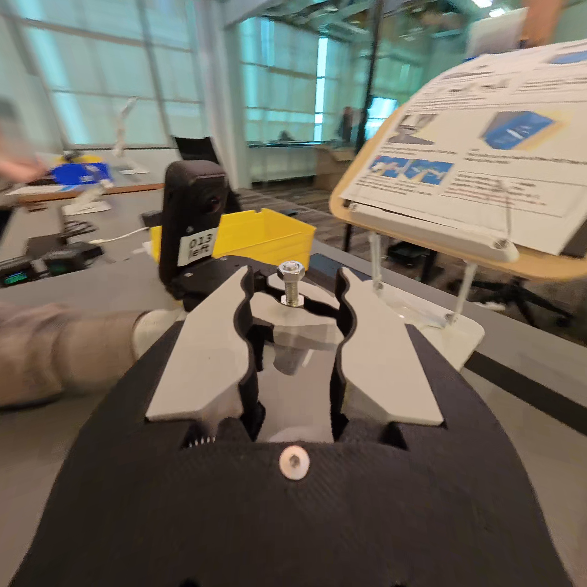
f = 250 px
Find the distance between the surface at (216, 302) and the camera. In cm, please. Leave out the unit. 10
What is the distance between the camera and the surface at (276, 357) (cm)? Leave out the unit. 19
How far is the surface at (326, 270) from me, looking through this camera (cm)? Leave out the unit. 59
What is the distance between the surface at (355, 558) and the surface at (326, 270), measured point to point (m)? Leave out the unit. 0.56
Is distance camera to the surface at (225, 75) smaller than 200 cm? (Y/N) N
